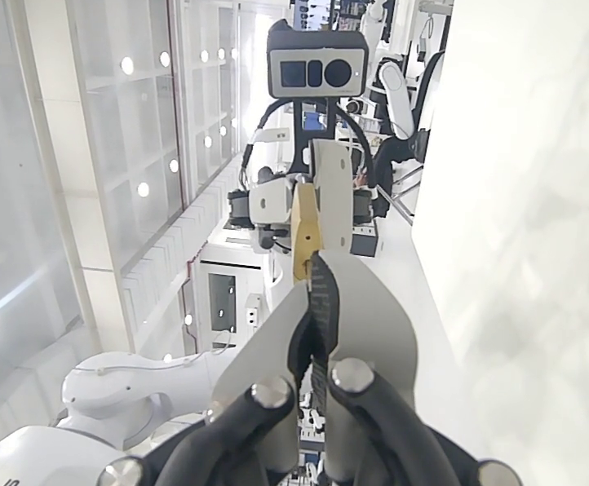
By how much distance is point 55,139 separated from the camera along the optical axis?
404.8 cm

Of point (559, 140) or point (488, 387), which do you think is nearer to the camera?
point (559, 140)

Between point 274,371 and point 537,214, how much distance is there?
38.2 centimetres

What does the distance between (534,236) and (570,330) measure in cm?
10.9

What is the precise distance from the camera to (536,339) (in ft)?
1.144

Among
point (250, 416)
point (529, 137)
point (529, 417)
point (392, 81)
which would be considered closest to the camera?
point (250, 416)

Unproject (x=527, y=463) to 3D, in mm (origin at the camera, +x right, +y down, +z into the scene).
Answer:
(220, 206, 331)

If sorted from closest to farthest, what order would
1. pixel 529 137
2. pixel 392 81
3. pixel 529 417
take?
1. pixel 529 417
2. pixel 529 137
3. pixel 392 81

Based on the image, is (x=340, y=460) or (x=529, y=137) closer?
(x=340, y=460)

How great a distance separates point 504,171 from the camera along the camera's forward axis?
463 millimetres

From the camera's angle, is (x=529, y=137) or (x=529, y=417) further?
(x=529, y=137)

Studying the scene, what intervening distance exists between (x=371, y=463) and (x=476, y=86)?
63.4cm

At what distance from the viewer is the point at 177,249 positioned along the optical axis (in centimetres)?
609.5

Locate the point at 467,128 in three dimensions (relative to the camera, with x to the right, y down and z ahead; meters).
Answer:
(0.269, -0.178, 0.607)

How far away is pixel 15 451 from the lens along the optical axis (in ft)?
1.263

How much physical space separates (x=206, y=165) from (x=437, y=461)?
7.016 metres

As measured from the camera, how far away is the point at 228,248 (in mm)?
6384

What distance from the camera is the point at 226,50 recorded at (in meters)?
6.643

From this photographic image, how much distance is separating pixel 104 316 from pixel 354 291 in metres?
5.284

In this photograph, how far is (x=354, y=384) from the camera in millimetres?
78

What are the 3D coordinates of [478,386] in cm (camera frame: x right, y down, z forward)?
(23.3, 17.8, 46.2)

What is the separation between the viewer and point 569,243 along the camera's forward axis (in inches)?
12.48

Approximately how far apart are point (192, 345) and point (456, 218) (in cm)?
632.7
